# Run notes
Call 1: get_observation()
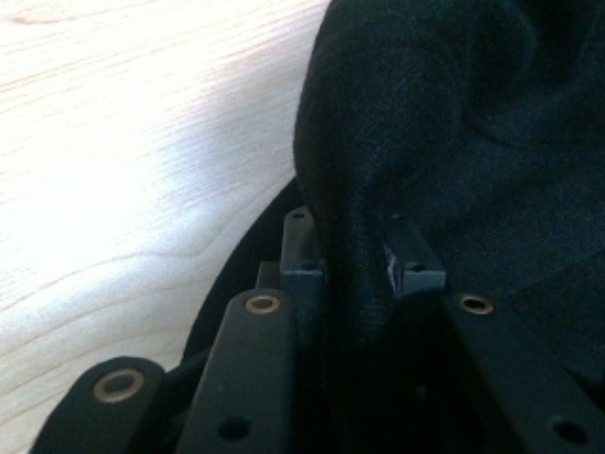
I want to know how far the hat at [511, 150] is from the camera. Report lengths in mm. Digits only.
163
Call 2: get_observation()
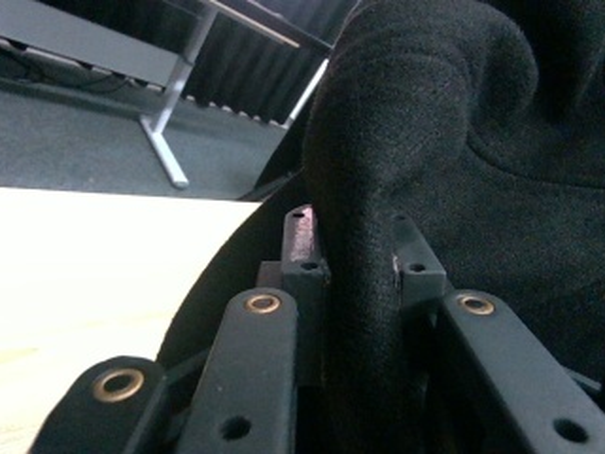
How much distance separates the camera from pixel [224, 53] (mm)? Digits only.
2239
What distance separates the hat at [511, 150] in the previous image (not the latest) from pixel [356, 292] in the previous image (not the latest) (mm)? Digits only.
120
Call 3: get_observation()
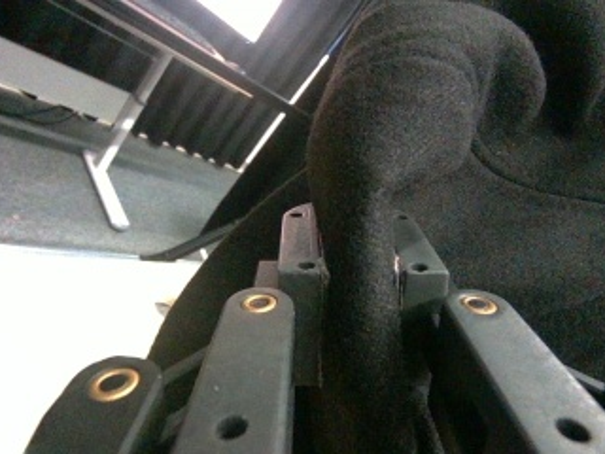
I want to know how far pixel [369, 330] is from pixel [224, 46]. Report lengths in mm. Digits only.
2239
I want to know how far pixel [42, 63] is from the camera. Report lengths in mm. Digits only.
1445
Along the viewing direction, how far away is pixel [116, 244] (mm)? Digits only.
1485
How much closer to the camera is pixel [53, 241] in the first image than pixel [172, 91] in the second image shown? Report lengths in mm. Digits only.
1580
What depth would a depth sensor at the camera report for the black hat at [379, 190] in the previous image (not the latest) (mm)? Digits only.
88
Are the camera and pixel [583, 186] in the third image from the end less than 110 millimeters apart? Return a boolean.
False
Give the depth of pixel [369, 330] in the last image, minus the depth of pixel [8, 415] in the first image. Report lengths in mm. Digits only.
-47
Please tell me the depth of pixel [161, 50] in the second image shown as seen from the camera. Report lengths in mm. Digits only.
1649
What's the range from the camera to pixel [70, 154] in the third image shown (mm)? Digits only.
1755
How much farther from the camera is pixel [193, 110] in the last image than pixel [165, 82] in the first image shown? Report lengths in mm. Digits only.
2165
